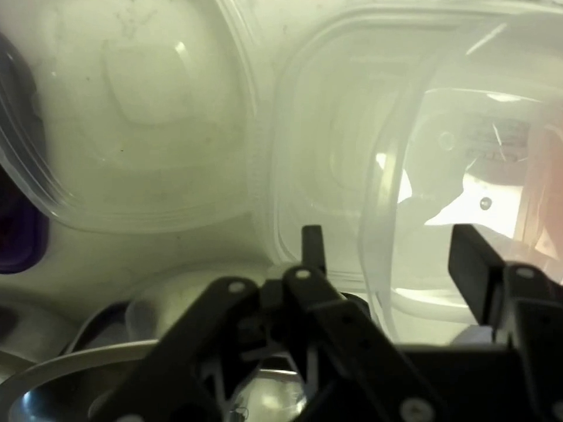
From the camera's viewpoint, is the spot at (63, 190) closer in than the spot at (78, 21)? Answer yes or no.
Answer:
No
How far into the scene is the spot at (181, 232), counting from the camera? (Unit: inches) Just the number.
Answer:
14.4
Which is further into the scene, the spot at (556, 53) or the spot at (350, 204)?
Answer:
spot at (350, 204)
